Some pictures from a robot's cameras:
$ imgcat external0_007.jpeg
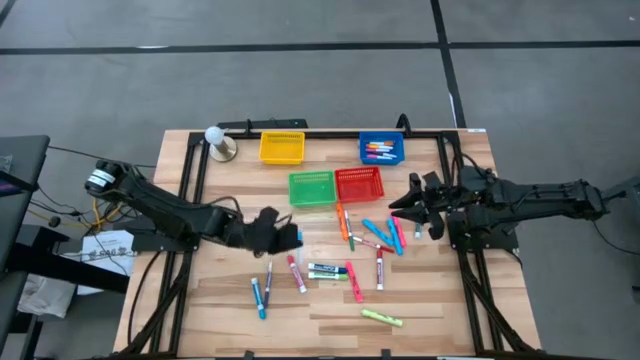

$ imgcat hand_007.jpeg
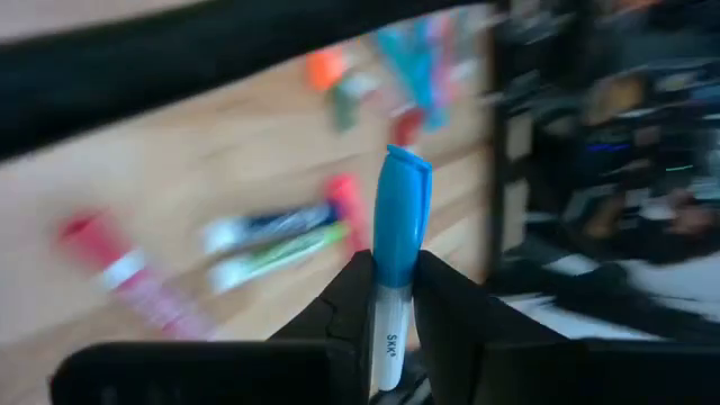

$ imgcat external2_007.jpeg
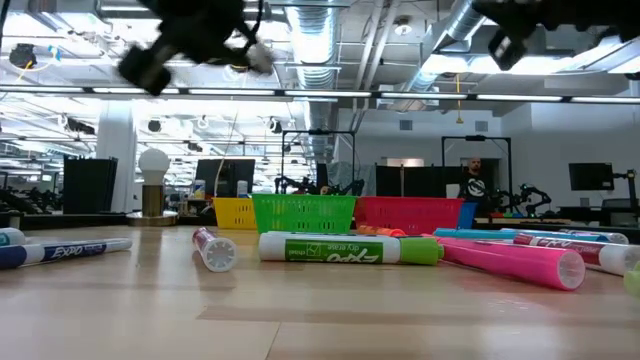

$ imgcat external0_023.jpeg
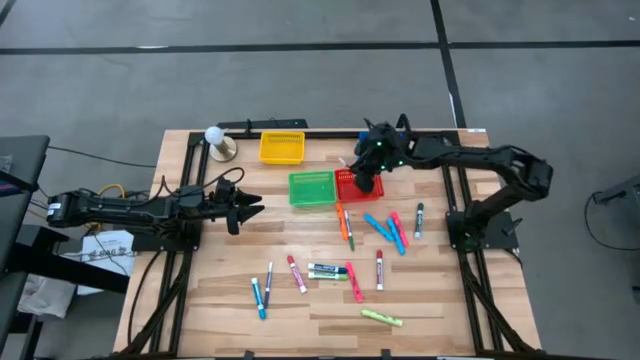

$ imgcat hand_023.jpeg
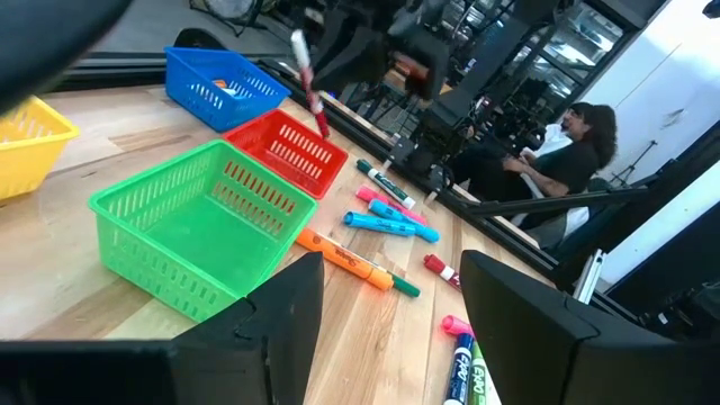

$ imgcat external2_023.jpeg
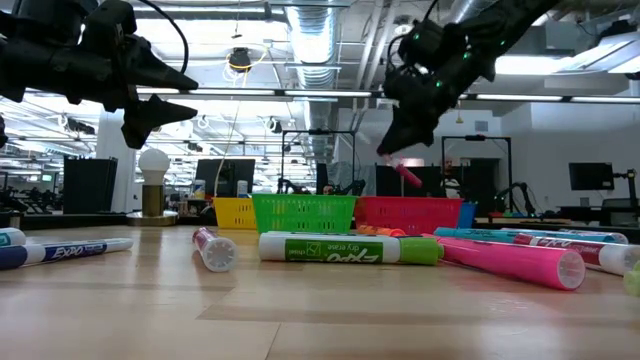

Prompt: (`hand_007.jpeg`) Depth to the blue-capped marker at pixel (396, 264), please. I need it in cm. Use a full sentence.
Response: The blue-capped marker at pixel (396, 264) lies at roughly 9.4 cm from the camera.

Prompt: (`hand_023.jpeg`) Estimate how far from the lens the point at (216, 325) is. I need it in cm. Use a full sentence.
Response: Looking through the camera, the point at (216, 325) is about 6.3 cm away.

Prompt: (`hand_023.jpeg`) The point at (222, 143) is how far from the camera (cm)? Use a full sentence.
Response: The estimated depth of the point at (222, 143) from the camera is 33.3 cm.

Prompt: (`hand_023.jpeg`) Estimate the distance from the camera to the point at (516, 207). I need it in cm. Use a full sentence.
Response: Looking through the camera, the point at (516, 207) is about 68.8 cm away.

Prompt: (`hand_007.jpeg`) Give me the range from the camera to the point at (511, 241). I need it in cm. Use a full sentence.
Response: From the look of it, the point at (511, 241) is 64.3 cm from the camera.

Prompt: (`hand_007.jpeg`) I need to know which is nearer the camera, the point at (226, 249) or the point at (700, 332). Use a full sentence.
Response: Checking the point at (226, 249) against the point at (700, 332), the one with less depth is the point at (226, 249).

